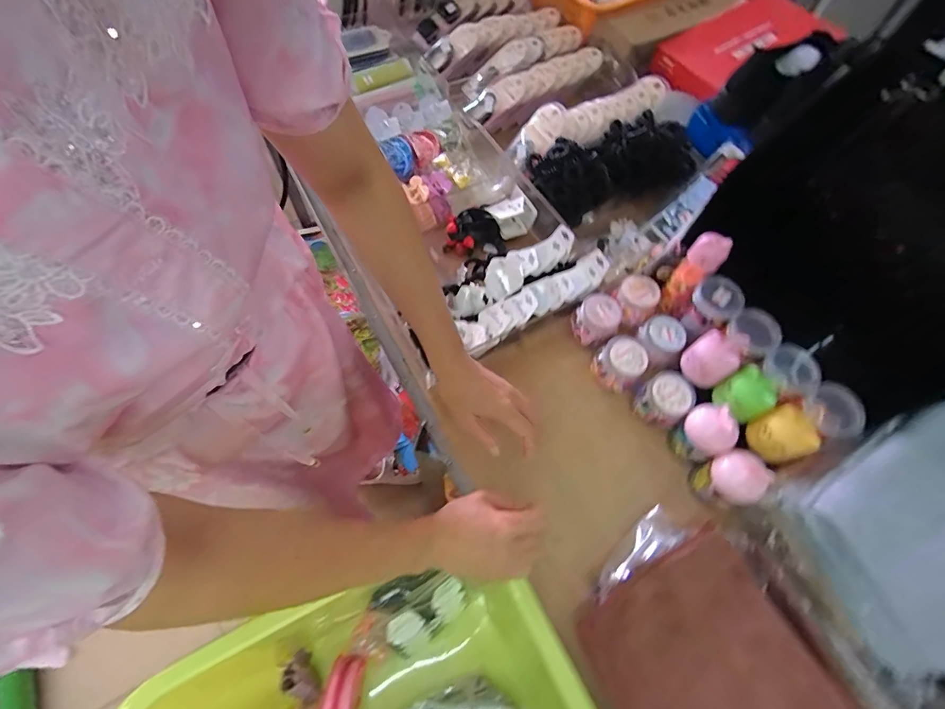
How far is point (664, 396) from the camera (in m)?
0.486
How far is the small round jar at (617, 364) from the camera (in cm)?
53.3
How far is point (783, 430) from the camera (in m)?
0.422
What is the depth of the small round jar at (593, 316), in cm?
56.4
